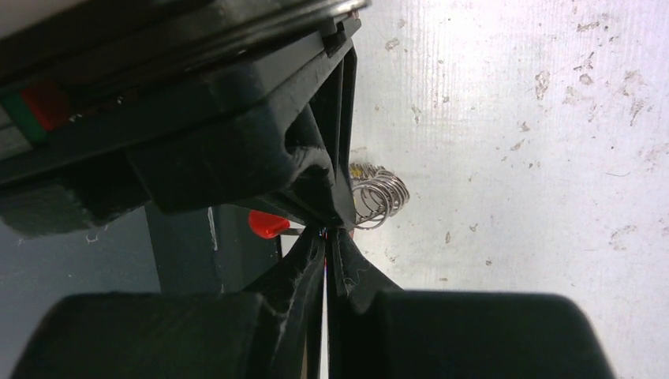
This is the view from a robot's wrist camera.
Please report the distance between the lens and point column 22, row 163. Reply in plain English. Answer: Point column 22, row 163 has a depth from the camera of 5.5 cm.
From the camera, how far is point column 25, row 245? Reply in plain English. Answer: The camera sees point column 25, row 245 at a depth of 37.4 cm.
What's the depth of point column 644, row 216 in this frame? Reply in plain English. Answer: From where the picture was taken, point column 644, row 216 is about 28.6 cm away.
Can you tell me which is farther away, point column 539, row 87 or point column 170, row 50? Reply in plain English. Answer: Looking at point column 539, row 87 and point column 170, row 50, the one further back is point column 539, row 87.
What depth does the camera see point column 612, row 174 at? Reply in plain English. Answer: The camera sees point column 612, row 174 at a depth of 28.1 cm.
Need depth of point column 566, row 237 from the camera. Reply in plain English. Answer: The distance between the lens and point column 566, row 237 is 29.9 cm.
